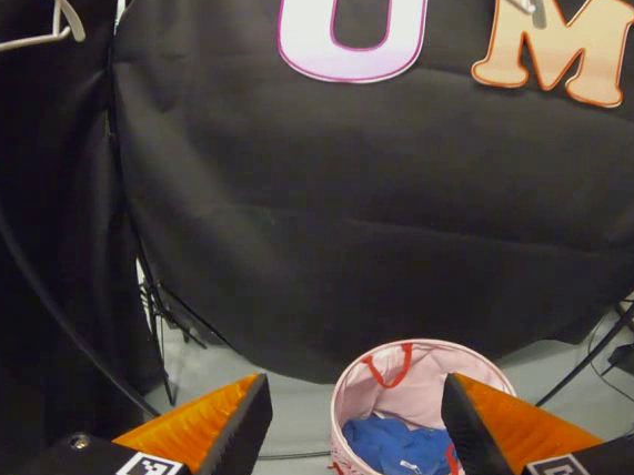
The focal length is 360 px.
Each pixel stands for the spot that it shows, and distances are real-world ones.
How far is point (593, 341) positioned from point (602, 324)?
13.0 cm

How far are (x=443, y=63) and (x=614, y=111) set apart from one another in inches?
14.35

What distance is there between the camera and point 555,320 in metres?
0.791

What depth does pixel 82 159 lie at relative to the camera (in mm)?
634

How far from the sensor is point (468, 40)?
508 mm

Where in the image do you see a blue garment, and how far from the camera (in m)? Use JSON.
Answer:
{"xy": [403, 447], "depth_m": 0.693}

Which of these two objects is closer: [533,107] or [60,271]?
[533,107]

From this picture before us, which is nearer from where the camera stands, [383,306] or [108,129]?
[108,129]

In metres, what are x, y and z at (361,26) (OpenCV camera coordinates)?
(0.068, -0.445, 0.544)

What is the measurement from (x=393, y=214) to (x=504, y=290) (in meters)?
0.351

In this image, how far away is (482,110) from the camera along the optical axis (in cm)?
56.7

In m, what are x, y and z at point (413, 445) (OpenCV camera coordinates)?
(0.216, 0.575, 0.697)

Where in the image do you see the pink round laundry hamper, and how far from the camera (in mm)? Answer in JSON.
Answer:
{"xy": [371, 385], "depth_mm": 718}

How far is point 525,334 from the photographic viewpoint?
2.790ft

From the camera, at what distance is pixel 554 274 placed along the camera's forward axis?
2.268ft

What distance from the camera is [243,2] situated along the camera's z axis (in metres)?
0.545

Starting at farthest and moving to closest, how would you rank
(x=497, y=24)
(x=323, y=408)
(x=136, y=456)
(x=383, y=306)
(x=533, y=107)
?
(x=323, y=408)
(x=383, y=306)
(x=533, y=107)
(x=497, y=24)
(x=136, y=456)

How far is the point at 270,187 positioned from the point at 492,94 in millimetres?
493

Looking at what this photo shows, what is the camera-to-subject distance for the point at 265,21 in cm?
56.6
